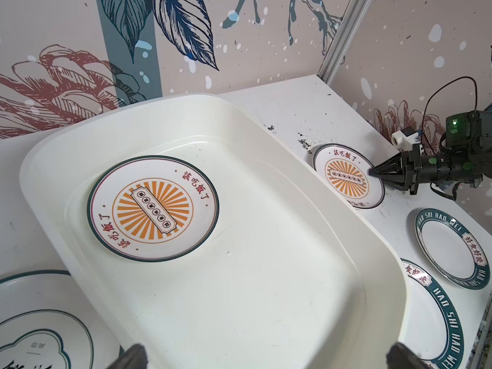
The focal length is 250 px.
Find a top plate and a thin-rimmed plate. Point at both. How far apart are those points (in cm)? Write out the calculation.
Top plate: at (342, 166), depth: about 58.9 cm
Thin-rimmed plate: at (451, 248), depth: about 55.1 cm
Difference across the image: about 29.4 cm
Depth difference = 58.9 - 55.1 = 3.8 cm
Straight-line distance = sqrt(difference across the image^2 + depth difference^2) = sqrt(29.4^2 + 3.8^2) = 29.6 cm
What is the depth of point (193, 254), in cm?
36.2
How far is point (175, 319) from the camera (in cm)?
31.2
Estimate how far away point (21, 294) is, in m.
0.279
